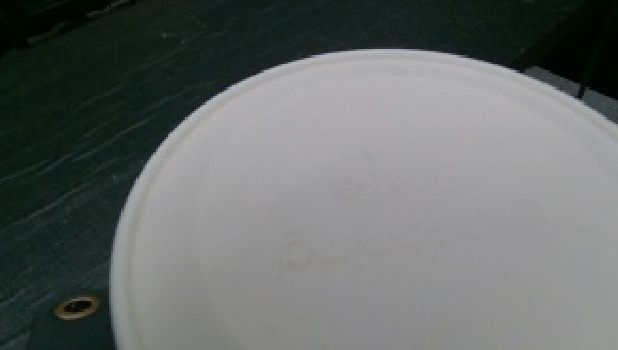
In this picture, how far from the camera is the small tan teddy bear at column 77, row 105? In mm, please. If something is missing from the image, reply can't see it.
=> can't see it
